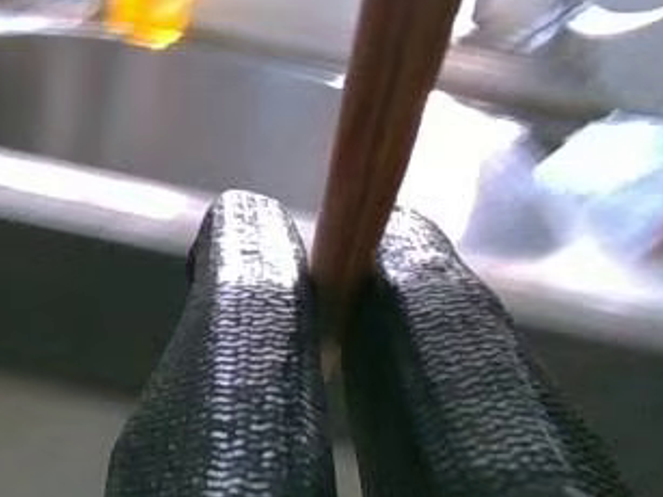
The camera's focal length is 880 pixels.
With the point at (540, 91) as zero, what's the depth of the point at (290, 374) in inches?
-33.6 inches

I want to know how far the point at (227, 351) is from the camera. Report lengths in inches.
2.7 inches

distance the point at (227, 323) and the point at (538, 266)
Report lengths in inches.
15.1 inches

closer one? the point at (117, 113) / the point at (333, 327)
the point at (333, 327)

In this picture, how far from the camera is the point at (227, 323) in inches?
2.9 inches

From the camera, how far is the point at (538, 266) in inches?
17.4 inches

